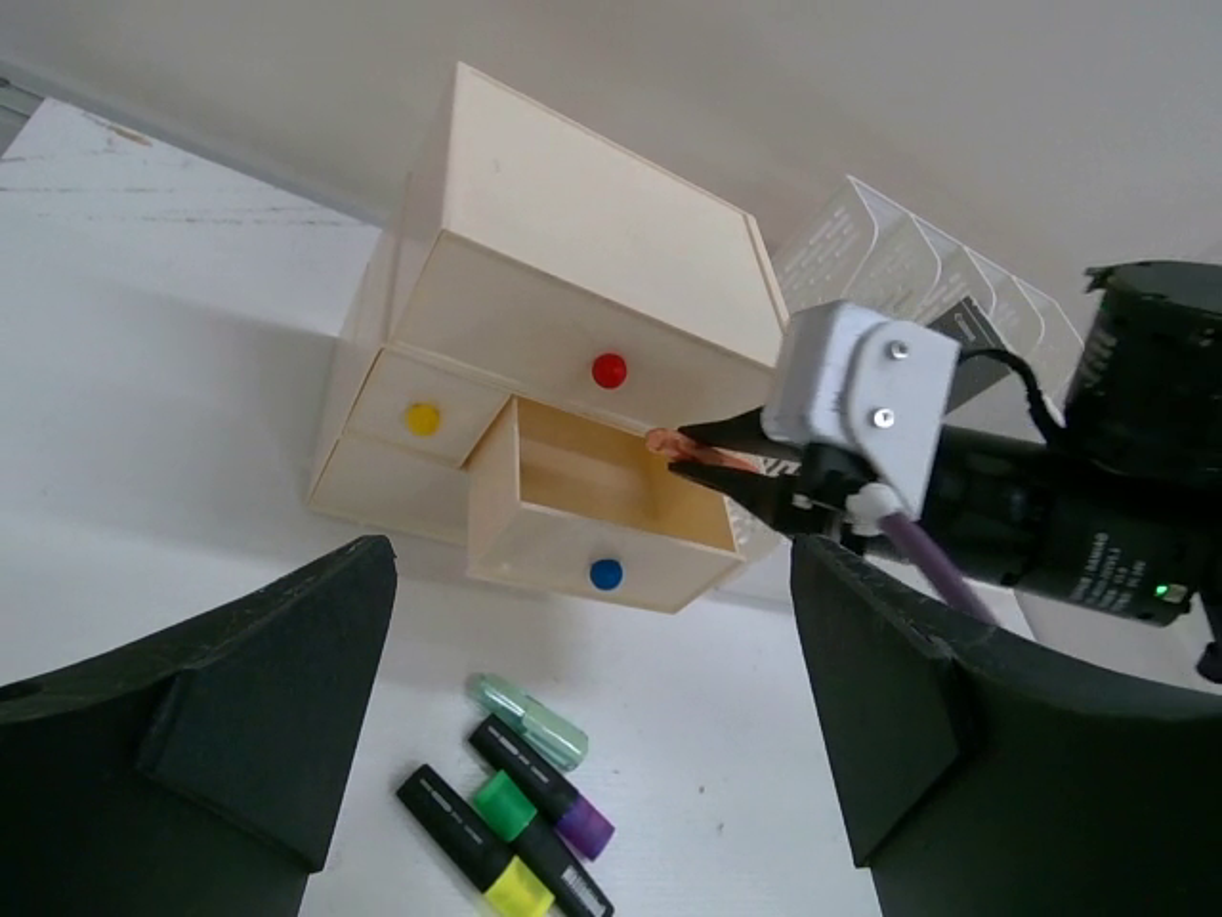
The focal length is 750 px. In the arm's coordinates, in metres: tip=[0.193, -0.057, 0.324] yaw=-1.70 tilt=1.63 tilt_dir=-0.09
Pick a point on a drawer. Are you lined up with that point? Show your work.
Drawer: at (669, 539)
Where the gripper would land if it went straight down: (255, 902)
Offset right in the image ≈ 0.139 m
Offset up in the image ≈ 0.168 m
Image right, in the arm's axes = (cos(yaw), sin(yaw)) = (cos(-1.70), sin(-1.70)) = (-0.129, -0.992)
Image up, in the arm's axes = (-sin(yaw), cos(yaw)) = (0.992, -0.129)
Move = offset right · image right + offset up · image up = 0.139 · (-0.129, -0.992) + 0.168 · (0.992, -0.129) = (0.149, -0.160) m
Goal = tip + move = (0.193, -0.057) + (0.149, -0.160) = (0.342, -0.217) m
Distance to move = √(0.149² + (-0.160)²) = 0.219 m
Lined up (within 0.02 m)? 0.219 ≥ 0.02, so no
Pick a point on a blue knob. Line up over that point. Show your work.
Blue knob: at (604, 572)
Where the gripper would land if it went straight down: (255, 902)
Offset right in the image ≈ 0.118 m
Offset up in the image ≈ 0.158 m
Image right, in the arm's axes = (cos(yaw), sin(yaw)) = (cos(-1.70), sin(-1.70)) = (-0.129, -0.992)
Image up, in the arm's axes = (-sin(yaw), cos(yaw)) = (0.992, -0.129)
Move = offset right · image right + offset up · image up = 0.118 · (-0.129, -0.992) + 0.158 · (0.992, -0.129) = (0.142, -0.137) m
Goal = tip + move = (0.193, -0.057) + (0.142, -0.137) = (0.335, -0.194) m
Distance to move = √(0.142² + (-0.137)²) = 0.197 m
Lined up before the move (within 0.02 m)? 0.197 ≥ 0.02, so no
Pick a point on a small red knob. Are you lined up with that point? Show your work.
Small red knob: at (608, 371)
Where the gripper would land if it went straight down: (255, 902)
Offset right in the image ≈ 0.071 m
Offset up in the image ≈ 0.222 m
Image right, in the arm's axes = (cos(yaw), sin(yaw)) = (cos(-1.70), sin(-1.70)) = (-0.129, -0.992)
Image up, in the arm's axes = (-sin(yaw), cos(yaw)) = (0.992, -0.129)
Move = offset right · image right + offset up · image up = 0.071 · (-0.129, -0.992) + 0.222 · (0.992, -0.129) = (0.211, -0.099) m
Goal = tip + move = (0.193, -0.057) + (0.211, -0.099) = (0.404, -0.156) m
Distance to move = √(0.211² + (-0.099)²) = 0.233 m
Lined up (within 0.02 m)? 0.233 ≥ 0.02, so no
